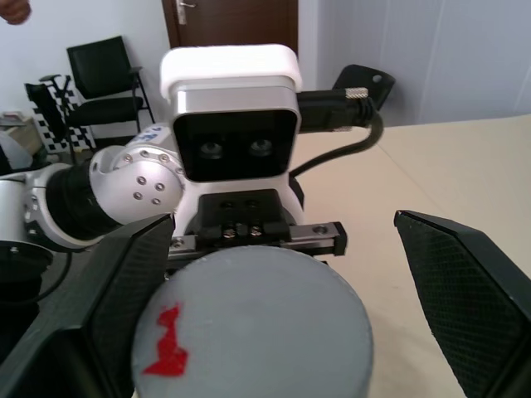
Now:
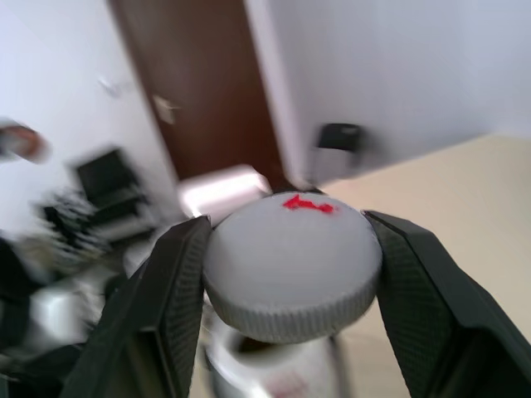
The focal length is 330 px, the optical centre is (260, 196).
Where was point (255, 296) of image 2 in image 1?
moved
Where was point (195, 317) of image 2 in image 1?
on the gripper
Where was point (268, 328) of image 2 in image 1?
moved
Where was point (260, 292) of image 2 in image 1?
moved
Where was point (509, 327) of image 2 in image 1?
on the gripper
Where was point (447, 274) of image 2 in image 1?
on the gripper
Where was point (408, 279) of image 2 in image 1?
on the gripper
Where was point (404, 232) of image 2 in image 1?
on the gripper
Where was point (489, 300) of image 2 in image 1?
on the gripper
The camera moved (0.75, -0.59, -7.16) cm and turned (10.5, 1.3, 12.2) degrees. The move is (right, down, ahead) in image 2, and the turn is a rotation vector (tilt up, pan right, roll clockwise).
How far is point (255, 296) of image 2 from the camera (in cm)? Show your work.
Match in image 1: it moved, so can't triangulate
Depth by eye ≈ 7.8 cm
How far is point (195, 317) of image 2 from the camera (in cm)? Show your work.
Match in image 1: it moves with the camera, so can't triangulate
Depth by eye ≈ 7.6 cm
